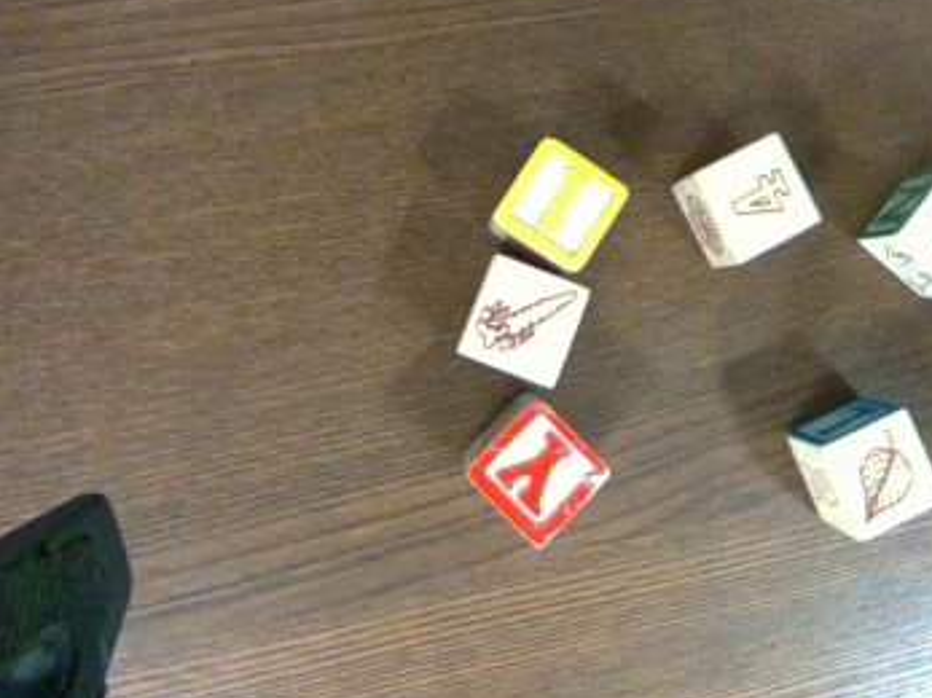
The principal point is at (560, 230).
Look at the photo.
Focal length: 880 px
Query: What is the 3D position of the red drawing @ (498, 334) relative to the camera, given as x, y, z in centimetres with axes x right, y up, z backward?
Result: (-1.7, -2.9, -24.7)
